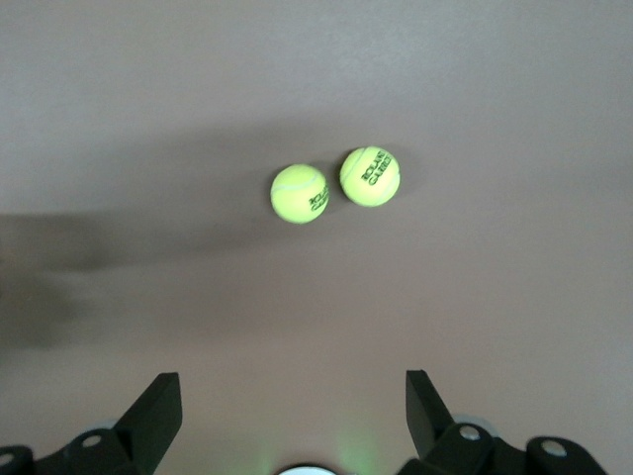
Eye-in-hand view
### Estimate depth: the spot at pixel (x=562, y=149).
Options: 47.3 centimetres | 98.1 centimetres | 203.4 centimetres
47.3 centimetres

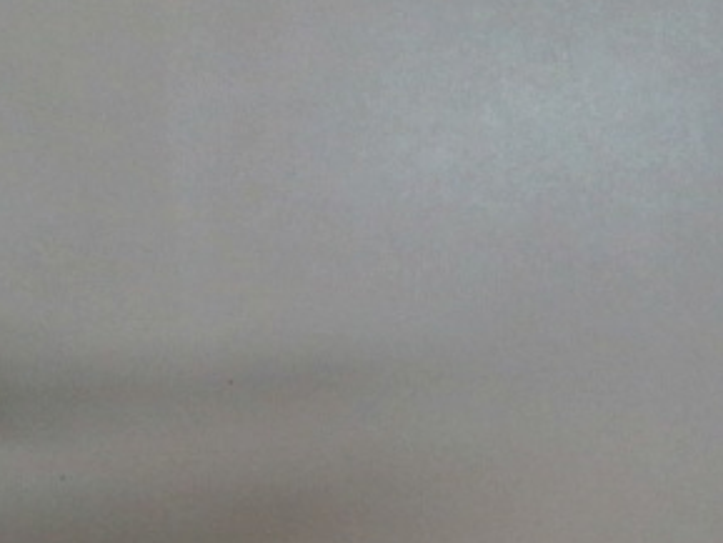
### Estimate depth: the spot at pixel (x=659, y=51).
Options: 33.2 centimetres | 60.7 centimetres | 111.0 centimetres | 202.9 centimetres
60.7 centimetres

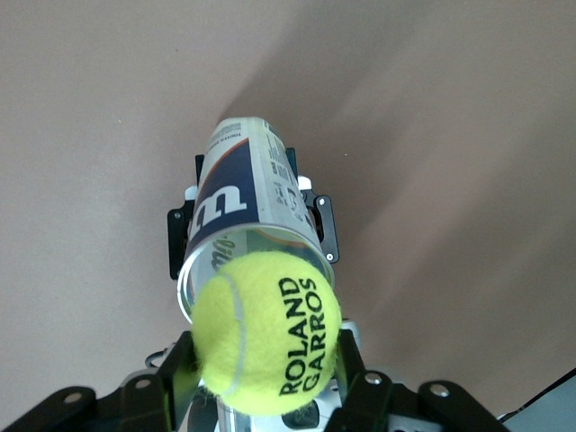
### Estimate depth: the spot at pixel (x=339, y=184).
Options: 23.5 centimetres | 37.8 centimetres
37.8 centimetres

